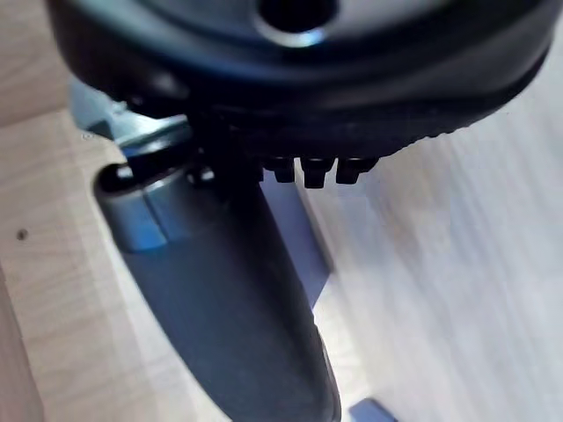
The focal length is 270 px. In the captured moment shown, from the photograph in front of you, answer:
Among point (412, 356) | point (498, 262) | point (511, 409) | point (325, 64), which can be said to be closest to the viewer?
point (325, 64)

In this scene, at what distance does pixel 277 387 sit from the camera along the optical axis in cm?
7.4

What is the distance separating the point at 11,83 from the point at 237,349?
36.6 cm

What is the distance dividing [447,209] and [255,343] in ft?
0.44

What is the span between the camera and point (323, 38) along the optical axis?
0.04 meters

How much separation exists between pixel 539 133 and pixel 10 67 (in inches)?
15.76

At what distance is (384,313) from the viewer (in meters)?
0.26

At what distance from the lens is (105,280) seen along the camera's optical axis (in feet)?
1.03

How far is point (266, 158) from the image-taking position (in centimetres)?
7.3

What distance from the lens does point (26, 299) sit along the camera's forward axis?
11.86 inches

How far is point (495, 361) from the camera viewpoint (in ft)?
0.51

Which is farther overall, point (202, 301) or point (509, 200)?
point (509, 200)

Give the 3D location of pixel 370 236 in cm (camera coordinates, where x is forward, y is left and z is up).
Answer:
(24.0, -7.5, -2.1)

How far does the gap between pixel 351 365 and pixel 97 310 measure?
320 millimetres

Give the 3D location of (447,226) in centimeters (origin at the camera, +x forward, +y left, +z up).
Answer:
(15.6, -9.4, -0.8)

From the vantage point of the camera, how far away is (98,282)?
1.029 ft

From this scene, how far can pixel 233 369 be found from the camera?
0.07 meters

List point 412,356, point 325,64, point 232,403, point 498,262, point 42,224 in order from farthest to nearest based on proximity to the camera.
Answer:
point 42,224 > point 412,356 > point 498,262 > point 232,403 > point 325,64

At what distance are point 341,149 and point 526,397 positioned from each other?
18.5cm

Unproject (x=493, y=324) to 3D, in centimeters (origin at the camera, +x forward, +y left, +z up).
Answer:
(15.0, -11.7, -6.4)

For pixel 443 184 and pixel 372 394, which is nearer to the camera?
pixel 443 184

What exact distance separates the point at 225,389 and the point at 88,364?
347 millimetres

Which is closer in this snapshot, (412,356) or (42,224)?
(412,356)
